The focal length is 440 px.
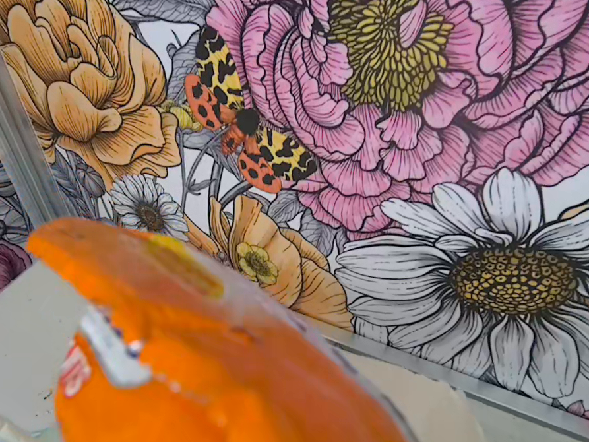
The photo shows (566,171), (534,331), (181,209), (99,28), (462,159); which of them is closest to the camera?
(566,171)

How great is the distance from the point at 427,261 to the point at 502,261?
0.222ft

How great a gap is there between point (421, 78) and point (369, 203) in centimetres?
11.8

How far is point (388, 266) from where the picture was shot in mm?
476

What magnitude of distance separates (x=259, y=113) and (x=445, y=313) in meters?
0.273

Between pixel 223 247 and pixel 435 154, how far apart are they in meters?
0.291

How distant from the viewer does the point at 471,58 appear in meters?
0.352

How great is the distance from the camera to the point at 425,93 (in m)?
0.377

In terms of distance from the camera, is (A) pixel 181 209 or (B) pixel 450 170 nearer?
(B) pixel 450 170

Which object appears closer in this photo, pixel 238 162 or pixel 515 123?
pixel 515 123

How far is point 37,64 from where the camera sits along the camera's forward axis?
0.554 meters

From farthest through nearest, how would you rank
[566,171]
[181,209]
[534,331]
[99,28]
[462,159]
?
[181,209]
[99,28]
[534,331]
[462,159]
[566,171]

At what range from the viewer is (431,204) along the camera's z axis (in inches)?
16.51

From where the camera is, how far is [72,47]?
20.37 inches

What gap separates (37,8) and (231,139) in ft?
0.810

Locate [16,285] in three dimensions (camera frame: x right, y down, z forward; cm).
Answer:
(-38.8, 8.6, 59.4)

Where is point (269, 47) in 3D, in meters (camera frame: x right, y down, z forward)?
(-0.023, -0.134, 0.416)

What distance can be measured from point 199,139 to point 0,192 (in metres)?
0.340

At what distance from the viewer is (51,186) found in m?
0.667

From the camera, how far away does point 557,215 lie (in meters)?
0.375

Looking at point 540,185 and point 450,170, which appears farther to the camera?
point 450,170

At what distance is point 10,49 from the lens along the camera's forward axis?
55.9 centimetres

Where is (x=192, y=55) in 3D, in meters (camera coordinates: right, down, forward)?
(-0.099, -0.141, 0.454)
